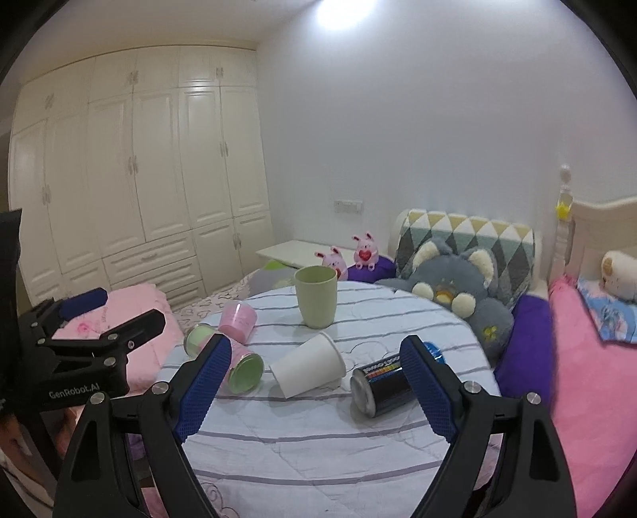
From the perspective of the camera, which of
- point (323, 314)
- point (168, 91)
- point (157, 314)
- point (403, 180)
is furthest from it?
point (168, 91)

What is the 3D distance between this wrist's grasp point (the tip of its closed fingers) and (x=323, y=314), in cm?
32.0

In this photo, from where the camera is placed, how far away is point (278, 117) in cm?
179.7

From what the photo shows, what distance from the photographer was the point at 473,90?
736mm

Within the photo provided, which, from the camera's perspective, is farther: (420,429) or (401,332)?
(401,332)

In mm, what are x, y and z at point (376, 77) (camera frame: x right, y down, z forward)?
(371, -1154, 1077)

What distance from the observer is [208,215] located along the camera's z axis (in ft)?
6.30

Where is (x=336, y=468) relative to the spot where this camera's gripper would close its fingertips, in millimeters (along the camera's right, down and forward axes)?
(22, 167, 66)

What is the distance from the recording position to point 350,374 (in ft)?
1.10

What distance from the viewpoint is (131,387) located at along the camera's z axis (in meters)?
0.58

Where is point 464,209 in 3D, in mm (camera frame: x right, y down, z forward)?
(747, -314, 1024)

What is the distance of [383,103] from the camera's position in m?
1.13

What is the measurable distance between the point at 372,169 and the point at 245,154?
4.148 feet

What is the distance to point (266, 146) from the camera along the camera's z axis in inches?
80.42

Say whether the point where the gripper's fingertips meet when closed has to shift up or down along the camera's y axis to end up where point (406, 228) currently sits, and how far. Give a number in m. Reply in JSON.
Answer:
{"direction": "up", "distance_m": 0.254}

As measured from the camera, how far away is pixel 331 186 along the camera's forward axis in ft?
5.39

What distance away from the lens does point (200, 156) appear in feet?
5.68

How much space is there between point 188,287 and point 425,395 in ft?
7.02

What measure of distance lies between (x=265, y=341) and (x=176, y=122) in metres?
2.01

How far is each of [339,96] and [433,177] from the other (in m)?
0.84

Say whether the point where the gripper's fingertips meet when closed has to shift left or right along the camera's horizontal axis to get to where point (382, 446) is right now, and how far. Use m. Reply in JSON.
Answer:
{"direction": "right", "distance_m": 0.074}

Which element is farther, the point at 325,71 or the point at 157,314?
the point at 325,71

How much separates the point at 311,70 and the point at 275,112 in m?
0.55

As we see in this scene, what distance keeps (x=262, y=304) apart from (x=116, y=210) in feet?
5.51

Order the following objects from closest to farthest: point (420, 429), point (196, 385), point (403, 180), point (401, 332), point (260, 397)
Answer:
point (196, 385) < point (420, 429) < point (260, 397) < point (401, 332) < point (403, 180)

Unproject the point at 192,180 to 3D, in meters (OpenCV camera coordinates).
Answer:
(-1.001, -0.764, 1.741)

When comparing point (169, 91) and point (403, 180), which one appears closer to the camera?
point (403, 180)
